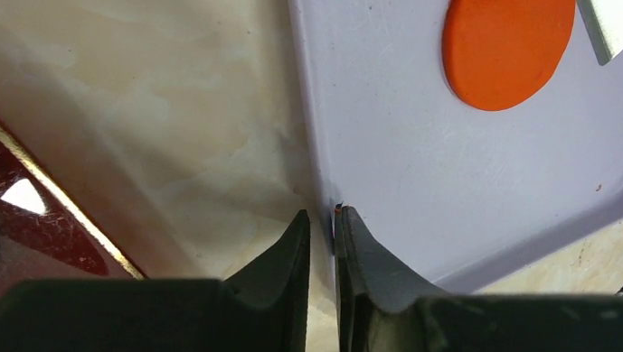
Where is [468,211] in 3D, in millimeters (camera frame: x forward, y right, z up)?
(187, 77, -17)

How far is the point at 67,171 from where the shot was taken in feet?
0.374

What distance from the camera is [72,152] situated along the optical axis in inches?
4.42

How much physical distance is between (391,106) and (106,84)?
0.306ft

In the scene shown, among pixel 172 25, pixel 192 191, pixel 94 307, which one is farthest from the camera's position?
pixel 192 191

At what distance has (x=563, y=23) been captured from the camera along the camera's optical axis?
0.153 m

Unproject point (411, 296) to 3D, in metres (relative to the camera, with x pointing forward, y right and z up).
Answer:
(0.074, 0.019, -0.023)

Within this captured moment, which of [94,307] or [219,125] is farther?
[219,125]

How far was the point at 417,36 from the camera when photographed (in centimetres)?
13.6

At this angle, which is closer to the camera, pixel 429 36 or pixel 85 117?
pixel 85 117

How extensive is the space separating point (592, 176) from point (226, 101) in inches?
8.28

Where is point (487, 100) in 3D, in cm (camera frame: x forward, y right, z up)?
(15.7, 7.3, 3.1)

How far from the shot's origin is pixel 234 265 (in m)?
0.150

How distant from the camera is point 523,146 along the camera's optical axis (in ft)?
0.598

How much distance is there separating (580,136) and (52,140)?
0.228 m

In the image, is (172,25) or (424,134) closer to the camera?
(172,25)

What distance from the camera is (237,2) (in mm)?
111

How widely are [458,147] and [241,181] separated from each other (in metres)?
0.094

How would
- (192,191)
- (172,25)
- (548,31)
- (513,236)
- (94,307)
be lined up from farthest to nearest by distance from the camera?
(513,236), (548,31), (192,191), (172,25), (94,307)

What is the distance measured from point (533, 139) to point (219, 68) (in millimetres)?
150

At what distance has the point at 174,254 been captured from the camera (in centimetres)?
13.8

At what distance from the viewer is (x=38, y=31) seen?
98 millimetres
